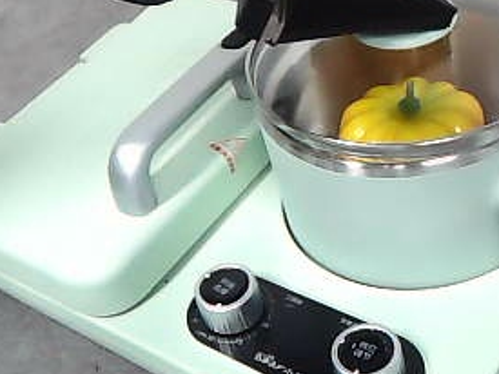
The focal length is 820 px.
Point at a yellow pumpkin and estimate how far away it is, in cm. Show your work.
Pixel: (409, 111)
Edges: (343, 115), (479, 103)
Size in pixels = sqrt((479 - 343)^2 + (115 - 103)^2) = 137 px
True size: about 7.1 cm
Depth = focal length * true size / size in pixels = 820 * 7.1 / 137 = 42.5 cm
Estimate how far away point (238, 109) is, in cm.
48.3
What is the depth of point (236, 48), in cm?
47.1
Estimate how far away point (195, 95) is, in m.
0.45
